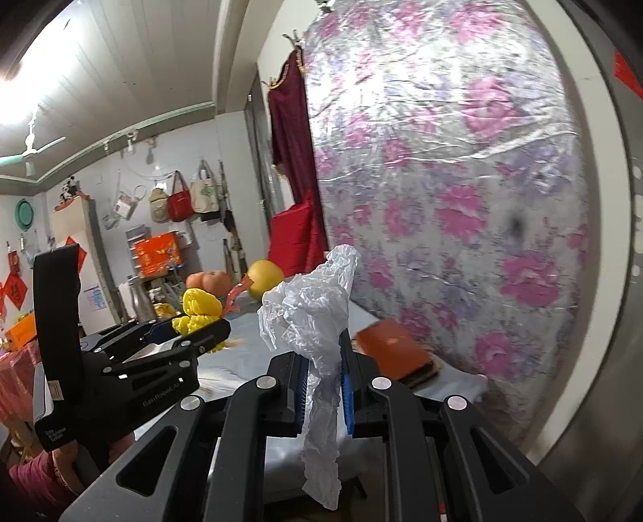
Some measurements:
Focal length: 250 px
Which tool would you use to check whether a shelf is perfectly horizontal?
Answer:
A spirit level
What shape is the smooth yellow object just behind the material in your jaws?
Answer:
Round
what is distance of the spot at (413, 169) to the camera
Answer:
About 47 cm from the camera.
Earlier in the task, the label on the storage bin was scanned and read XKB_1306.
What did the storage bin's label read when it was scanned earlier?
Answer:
XKB_1306
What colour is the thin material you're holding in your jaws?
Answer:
White
Which is nearest the camera out of the crumpled white tissue located at (310, 317) and the spot at (371, 291)?
Answer:
The crumpled white tissue located at (310, 317).
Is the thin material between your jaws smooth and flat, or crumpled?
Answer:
Crumpled
Find the distance between the spot at (210, 231) and the camera.
Answer:
Looks like 247 cm.
What is the depth value of the spot at (125, 162)?
Answer:
The depth is 189 cm.
